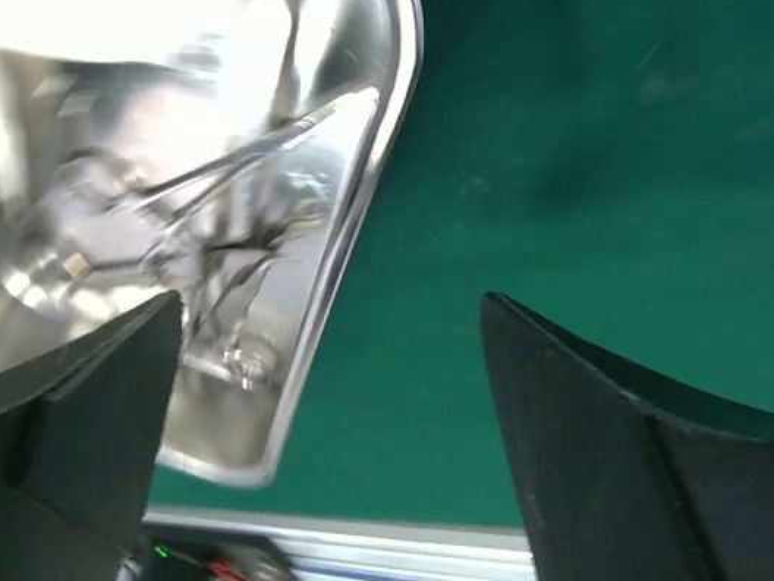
the green cloth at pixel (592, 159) lateral displacement from the jaws	69 mm to the right.
gripper advance to level with the green cloth	30 mm.
